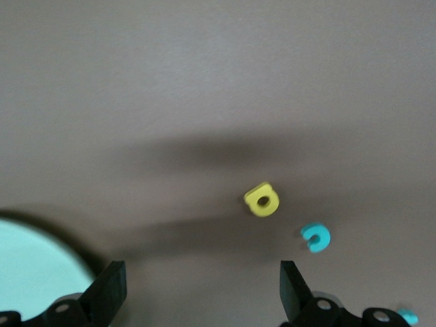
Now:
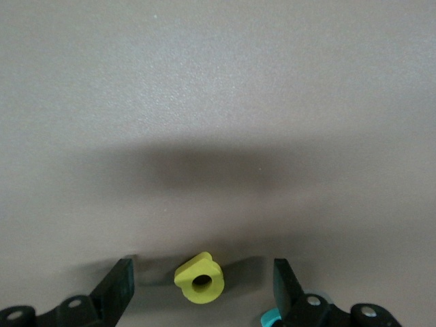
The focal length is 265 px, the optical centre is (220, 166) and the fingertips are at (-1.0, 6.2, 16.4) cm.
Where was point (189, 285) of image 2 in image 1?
[255, 203]
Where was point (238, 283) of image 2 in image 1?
[286, 207]
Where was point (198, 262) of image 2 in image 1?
[260, 188]
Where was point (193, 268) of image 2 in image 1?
[257, 191]
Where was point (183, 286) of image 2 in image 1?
[251, 204]
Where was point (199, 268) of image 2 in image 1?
[261, 191]
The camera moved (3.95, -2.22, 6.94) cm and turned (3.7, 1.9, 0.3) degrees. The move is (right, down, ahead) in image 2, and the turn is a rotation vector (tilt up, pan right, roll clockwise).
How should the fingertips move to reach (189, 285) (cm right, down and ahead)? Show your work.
Same point in image 1: (255, 203)
Lens distortion: small
With the camera's turn undone = (255, 203) rotated by (-3.7, -1.9, -0.3) degrees = (247, 220)
Shift in y = 220 - 285 = -65 px
Pixels from centre = 220 - 166 = 54 px
Depth = (focal length * move down - pixels from centre * move ahead) / shift = (265 * (-2.22) - 54 * 6.94) / (-65) = (-588.3 - 374.76) / (-65) = -963.06 / (-65) = 14.8 cm
Right of the camera = (x - centre x) * depth / focal length = (189 - 220) * 14.8 / 265 = -1.7 cm
Down from the camera = (y - centre y) * depth / focal length = (285 - 166) * 14.8 / 265 = 6.6 cm
Offset = (right, down, depth) - fingertips = (-1.7, 6.6, 14.8) - (-1.0, 6.2, 16.4) = (-0.7, 0.4, -1.6) cm
Would the fingertips close on that exact spot? yes
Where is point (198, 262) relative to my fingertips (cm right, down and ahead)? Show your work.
Same point in image 1: (260, 188)
Lens distortion: small
With the camera's turn undone = (260, 188) rotated by (-3.7, -1.9, -0.3) degrees = (251, 205)
Shift in y = 205 - 262 = -57 px
Pixels from centre = 205 - 166 = 39 px
Depth = (focal length * move down - pixels from centre * move ahead) / shift = (265 * (-2.22) - 39 * 6.94) / (-57) = (-588.3 - 270.66) / (-57) = -858.96 / (-57) = 15.1 cm
Right of the camera = (x - centre x) * depth / focal length = (198 - 220) * 15.1 / 265 = -1.3 cm
Down from the camera = (y - centre y) * depth / focal length = (262 - 166) * 15.1 / 265 = 5.5 cm
Offset = (right, down, depth) - fingertips = (-1.3, 5.5, 15.1) - (-1.0, 6.2, 16.4) = (-0.3, -0.7, -1.3) cm
Would the fingertips close on that exact spot? yes
